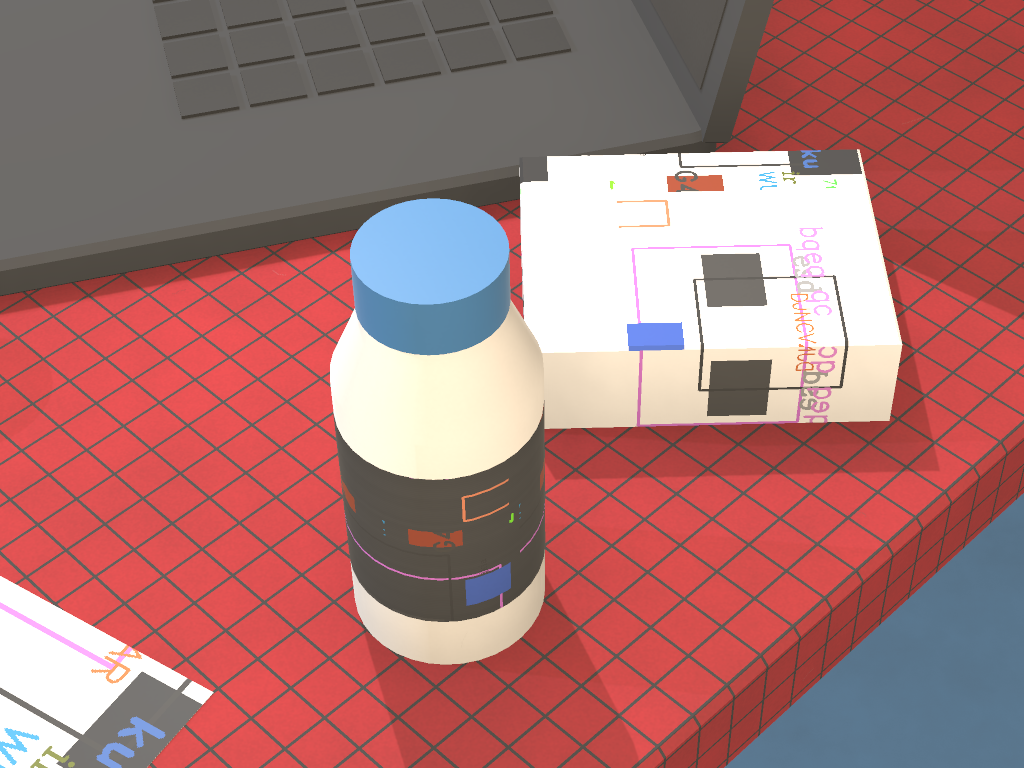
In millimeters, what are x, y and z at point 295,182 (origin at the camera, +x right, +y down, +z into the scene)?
(-57, -53, 532)

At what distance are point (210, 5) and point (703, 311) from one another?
0.653 ft

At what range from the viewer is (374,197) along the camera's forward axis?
528mm

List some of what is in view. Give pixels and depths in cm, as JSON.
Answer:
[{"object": "bottle", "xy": [440, 436], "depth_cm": 38.5}]

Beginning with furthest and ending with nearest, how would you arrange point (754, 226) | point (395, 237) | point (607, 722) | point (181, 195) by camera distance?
point (181, 195) → point (754, 226) → point (607, 722) → point (395, 237)

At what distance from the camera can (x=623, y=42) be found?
57.3 cm

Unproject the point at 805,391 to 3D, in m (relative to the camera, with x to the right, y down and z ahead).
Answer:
(0.069, 0.002, 0.475)

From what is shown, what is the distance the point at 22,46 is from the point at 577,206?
0.18 meters

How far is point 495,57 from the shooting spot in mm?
567

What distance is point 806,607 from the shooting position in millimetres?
445

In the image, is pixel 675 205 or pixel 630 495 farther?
pixel 675 205

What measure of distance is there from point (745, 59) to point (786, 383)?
0.10m

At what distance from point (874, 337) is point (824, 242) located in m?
0.03

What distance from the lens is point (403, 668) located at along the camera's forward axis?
0.43 m

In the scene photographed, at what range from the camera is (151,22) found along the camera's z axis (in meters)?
0.58

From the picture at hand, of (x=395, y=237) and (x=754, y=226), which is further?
(x=754, y=226)

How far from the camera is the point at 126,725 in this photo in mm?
425

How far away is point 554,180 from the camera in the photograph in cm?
50.7
